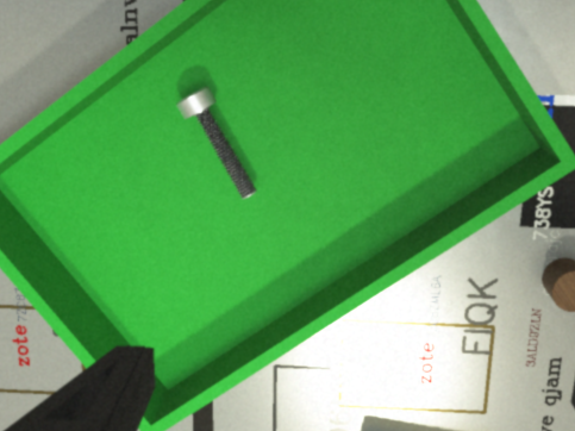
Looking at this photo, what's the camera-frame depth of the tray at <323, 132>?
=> About 37.5 centimeters.
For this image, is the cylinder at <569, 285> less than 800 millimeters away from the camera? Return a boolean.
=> True
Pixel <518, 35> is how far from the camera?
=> Estimated at 35.7 centimeters.
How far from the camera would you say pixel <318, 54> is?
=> It's 36.5 centimeters away.
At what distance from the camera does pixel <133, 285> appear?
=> About 40.8 centimeters from the camera.
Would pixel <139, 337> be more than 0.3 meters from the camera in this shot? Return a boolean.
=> True
